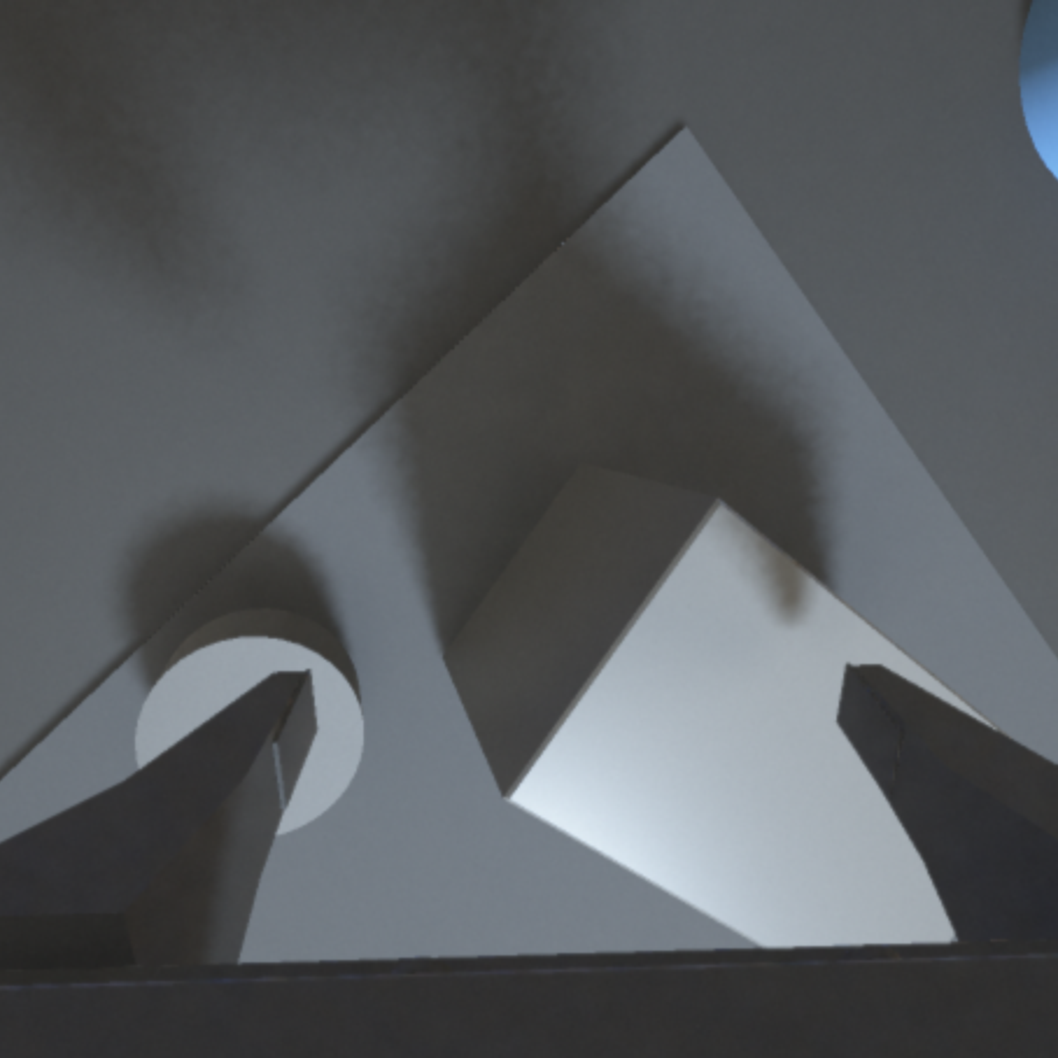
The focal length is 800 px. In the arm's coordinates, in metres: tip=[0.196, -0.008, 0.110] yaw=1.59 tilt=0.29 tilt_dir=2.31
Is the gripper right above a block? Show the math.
Block: at (695, 714)
Going straight down, the gripper lands at: (485, 582)
Offset right in the picture ≈ 0.021 m
Offset up in the picture ≈ -0.006 m
Picture right, in the arm's axes = (cos(yaw), sin(yaw)) = (cos(1.59), sin(1.59)) = (-0.019, 1.000)
Picture up, in the arm's axes = (-sin(yaw), cos(yaw)) = (-1.000, -0.019)
Move = offset right × picture right + offset up × picture up = 0.021 × (-0.019, 1.000) + (-0.006) × (-1.000, -0.019) = (0.006, 0.021) m
Goal = tip + move = (0.196, -0.008) + (0.006, 0.021) = (0.202, 0.013) m
Distance to move = √(0.006² + 0.021²) = 0.022 m
Lined up (within 0.02 m)? 0.022 ≥ 0.02, so no
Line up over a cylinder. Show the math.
Cylinder: at (241, 662)
Going straight down, the gripper lands at: (485, 582)
Offset right in the picture ≈ -0.054 m
Offset up in the picture ≈ -0.008 m
Picture right, in the arm's axes = (cos(yaw), sin(yaw)) = (cos(1.59), sin(1.59)) = (-0.019, 1.000)
Picture up, in the arm's axes = (-sin(yaw), cos(yaw)) = (-1.000, -0.019)
Move = offset right × picture right + offset up × picture up = -0.054 × (-0.019, 1.000) + (-0.008) × (-1.000, -0.019) = (0.009, -0.054) m
Goal = tip + move = (0.196, -0.008) + (0.009, -0.054) = (0.205, -0.062) m
Distance to move = √(0.009² + (-0.054)²) = 0.055 m
Lined up to begin with (within 0.02 m)? 0.055 ≥ 0.02, so no
